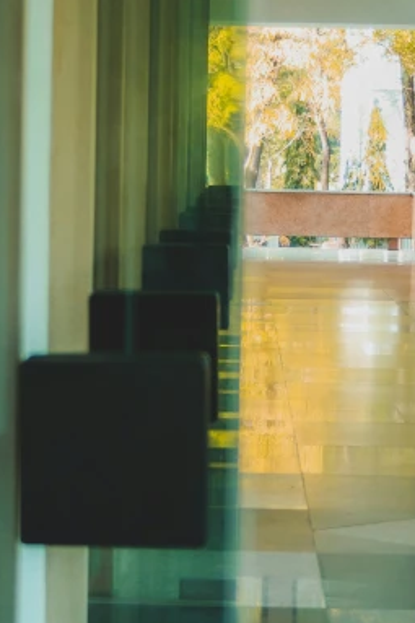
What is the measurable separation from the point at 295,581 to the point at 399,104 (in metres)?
27.0

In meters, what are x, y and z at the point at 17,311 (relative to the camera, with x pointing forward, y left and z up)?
(1.36, 0.15, 0.00)

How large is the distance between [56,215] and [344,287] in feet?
53.6

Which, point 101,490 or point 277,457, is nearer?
point 101,490

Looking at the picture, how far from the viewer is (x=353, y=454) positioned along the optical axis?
7.46m

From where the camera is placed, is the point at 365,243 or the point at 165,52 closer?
the point at 165,52

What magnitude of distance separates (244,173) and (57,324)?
0.93 metres

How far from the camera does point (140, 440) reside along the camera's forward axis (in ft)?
5.17

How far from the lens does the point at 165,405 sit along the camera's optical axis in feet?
5.24

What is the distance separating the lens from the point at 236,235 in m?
2.47

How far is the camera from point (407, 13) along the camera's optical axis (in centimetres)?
2394

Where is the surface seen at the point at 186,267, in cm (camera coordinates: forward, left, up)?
(209, 3, 5)

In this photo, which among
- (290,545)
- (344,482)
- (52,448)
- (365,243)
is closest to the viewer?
(52,448)

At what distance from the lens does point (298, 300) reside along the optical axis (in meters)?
15.9

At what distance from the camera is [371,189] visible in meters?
31.7

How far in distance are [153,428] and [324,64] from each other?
28.8m

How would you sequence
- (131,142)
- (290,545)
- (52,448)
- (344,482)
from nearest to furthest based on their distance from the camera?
1. (52,448)
2. (131,142)
3. (290,545)
4. (344,482)

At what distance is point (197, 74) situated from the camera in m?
2.21

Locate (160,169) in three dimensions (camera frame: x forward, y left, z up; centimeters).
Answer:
(203, 6, 17)

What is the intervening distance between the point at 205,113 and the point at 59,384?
0.87 m

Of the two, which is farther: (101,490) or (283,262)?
(283,262)

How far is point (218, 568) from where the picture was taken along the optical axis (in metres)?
2.15

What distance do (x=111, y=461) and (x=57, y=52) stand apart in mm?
374
